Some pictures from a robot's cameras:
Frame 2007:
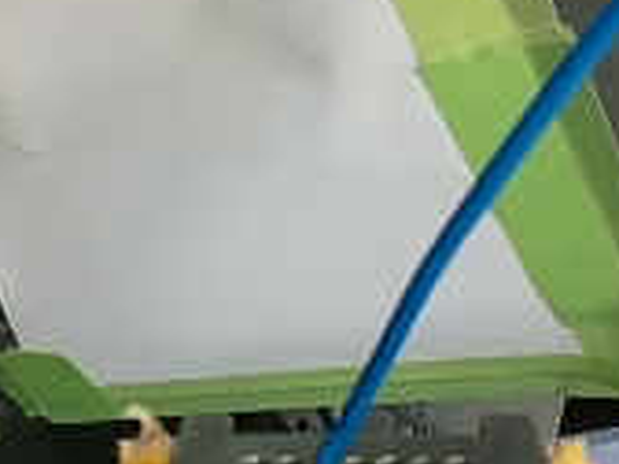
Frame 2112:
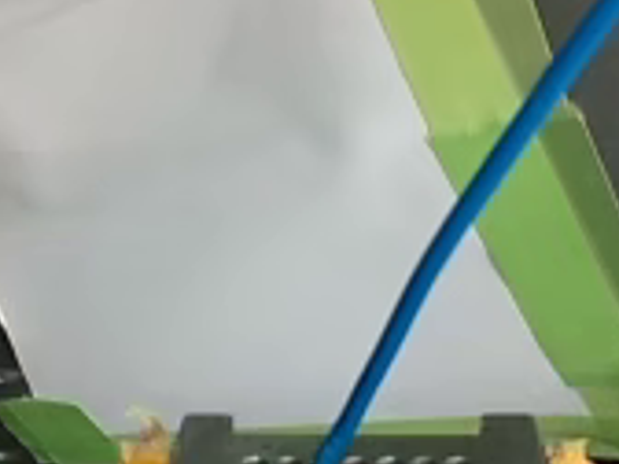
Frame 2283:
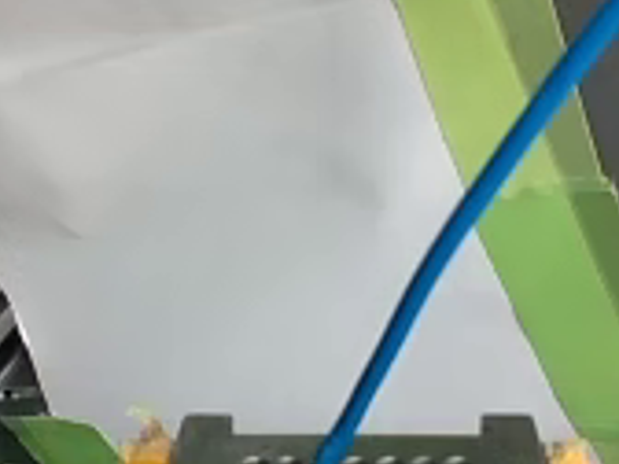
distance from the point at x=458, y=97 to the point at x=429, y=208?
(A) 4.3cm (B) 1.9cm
A

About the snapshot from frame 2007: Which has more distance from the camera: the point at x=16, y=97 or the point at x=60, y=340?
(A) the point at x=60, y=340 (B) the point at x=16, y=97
A

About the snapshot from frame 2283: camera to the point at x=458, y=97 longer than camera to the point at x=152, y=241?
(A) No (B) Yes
A

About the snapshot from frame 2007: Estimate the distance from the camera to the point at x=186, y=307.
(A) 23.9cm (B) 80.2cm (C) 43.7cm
C

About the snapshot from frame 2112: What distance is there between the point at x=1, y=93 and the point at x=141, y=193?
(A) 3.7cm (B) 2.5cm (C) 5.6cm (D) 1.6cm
C

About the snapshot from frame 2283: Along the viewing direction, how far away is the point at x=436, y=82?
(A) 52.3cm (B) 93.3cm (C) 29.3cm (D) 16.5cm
C

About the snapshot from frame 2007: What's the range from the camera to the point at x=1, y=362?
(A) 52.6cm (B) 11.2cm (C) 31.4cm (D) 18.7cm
A

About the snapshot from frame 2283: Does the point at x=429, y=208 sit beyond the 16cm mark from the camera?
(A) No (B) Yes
B

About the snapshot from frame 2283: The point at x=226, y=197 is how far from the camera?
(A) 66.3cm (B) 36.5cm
B

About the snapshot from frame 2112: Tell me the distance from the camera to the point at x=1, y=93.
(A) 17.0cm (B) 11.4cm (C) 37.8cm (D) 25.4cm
C

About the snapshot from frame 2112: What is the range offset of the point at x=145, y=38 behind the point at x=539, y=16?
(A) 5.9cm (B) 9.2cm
A

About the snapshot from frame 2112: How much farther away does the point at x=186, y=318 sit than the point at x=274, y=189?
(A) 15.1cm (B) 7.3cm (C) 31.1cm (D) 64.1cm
B

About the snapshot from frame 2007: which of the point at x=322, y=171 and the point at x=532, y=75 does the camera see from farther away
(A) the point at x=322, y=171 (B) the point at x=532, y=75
A

